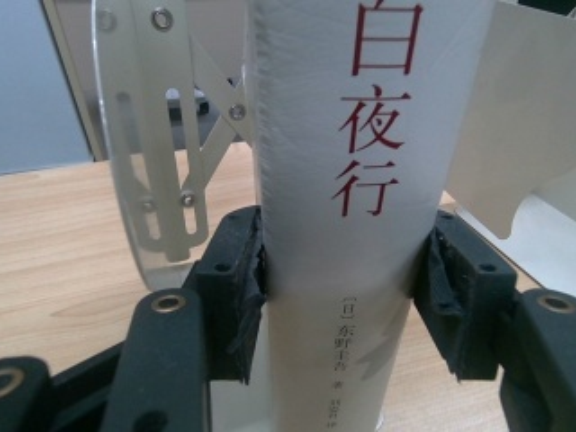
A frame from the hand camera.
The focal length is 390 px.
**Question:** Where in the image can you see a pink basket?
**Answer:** This image doesn't seem to have a pink basket in it.

